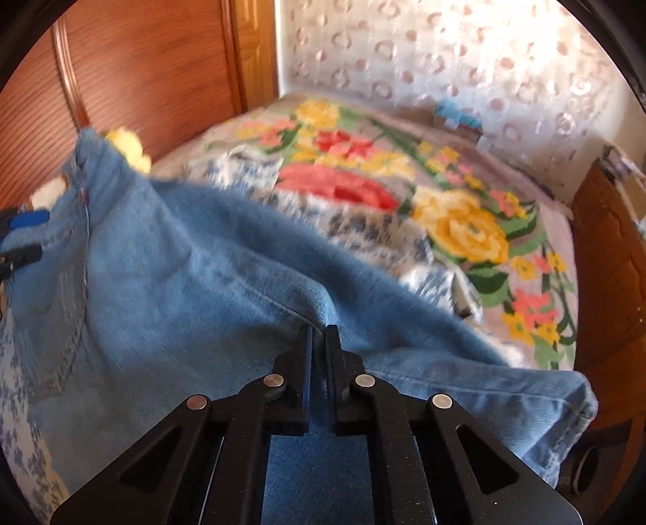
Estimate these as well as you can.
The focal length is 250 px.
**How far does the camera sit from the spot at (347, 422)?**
About 62 millimeters.

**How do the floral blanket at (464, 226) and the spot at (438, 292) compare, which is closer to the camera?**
The spot at (438, 292).

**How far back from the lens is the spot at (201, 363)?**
About 110 millimeters.

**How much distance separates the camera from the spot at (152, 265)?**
About 134 millimeters.

